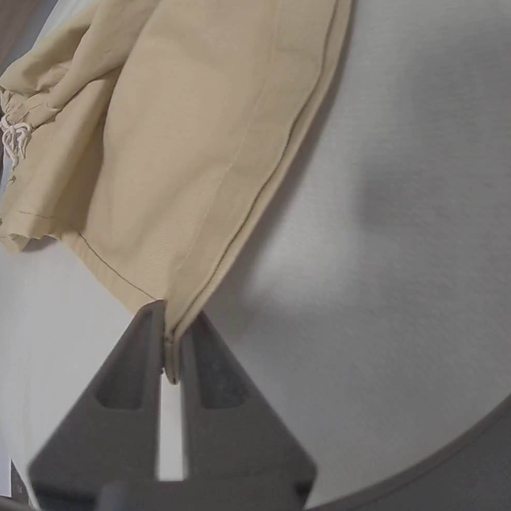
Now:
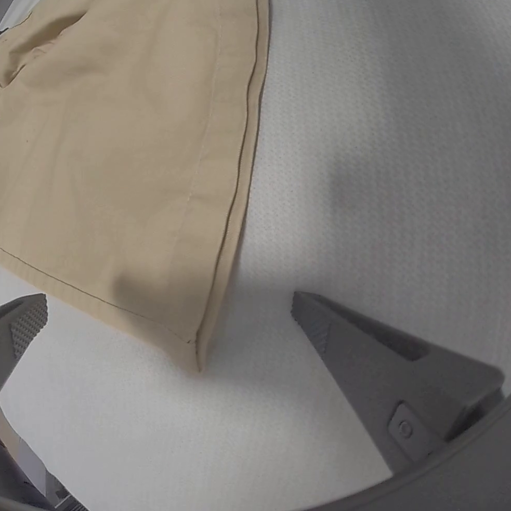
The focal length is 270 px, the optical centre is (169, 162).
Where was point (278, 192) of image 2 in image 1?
moved
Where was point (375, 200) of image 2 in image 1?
moved
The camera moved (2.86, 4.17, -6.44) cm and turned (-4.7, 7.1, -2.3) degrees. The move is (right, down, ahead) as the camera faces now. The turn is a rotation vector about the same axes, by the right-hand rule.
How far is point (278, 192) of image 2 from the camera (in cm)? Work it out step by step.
In image 1: it moved, so can't triangulate
Depth by eye ≈ 9.0 cm
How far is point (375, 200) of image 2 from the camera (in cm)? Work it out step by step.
In image 1: it moved, so can't triangulate
Depth by eye ≈ 6.9 cm
